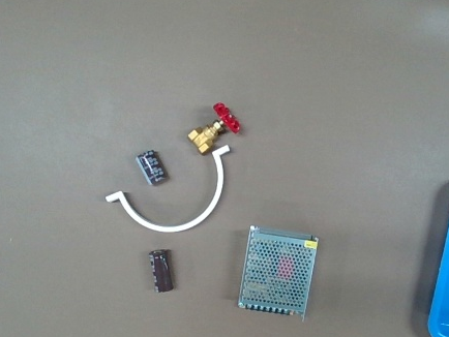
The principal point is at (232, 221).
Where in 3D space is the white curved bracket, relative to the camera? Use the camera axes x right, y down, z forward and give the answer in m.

[-0.016, -0.105, 0.592]

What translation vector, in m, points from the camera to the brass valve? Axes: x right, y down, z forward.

[-0.044, -0.124, 0.590]

